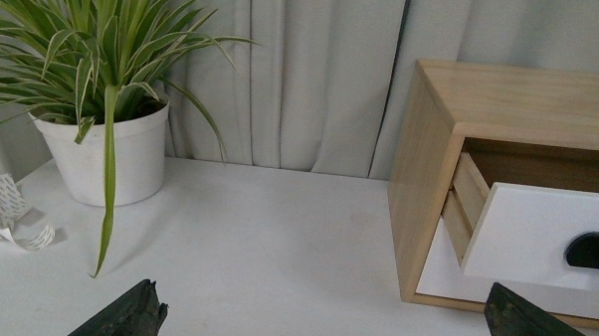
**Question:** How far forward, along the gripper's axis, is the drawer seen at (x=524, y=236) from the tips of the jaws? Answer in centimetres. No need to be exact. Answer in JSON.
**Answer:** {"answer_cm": 16}

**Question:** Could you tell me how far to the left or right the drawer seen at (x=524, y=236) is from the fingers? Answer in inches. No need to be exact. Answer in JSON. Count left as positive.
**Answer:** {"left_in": -6}

